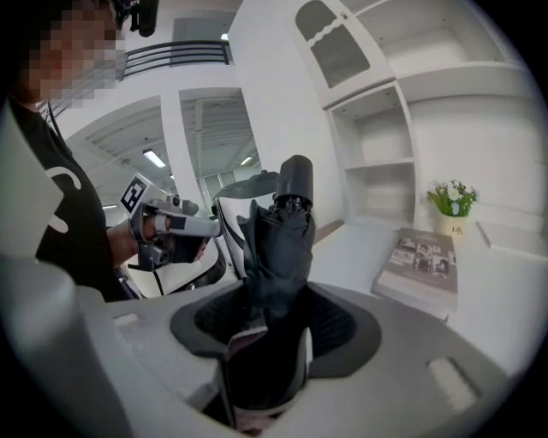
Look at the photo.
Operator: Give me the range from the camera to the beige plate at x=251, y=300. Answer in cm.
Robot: No beige plate in view.
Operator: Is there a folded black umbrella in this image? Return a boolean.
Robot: True
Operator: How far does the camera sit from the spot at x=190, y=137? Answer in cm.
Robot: 229.6 cm.
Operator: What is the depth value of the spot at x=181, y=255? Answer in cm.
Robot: 19.8 cm.
